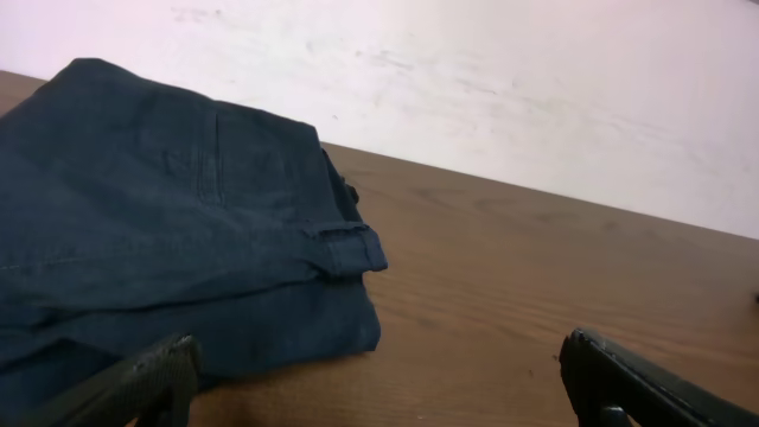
(1) how far forward must the claw go to be level with the navy garment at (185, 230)
Report lengths in millimetres.
Solution: approx. 130 millimeters
(2) How far left or right of the fingertips is the navy garment in millimetres?
Solution: left by 117 millimeters
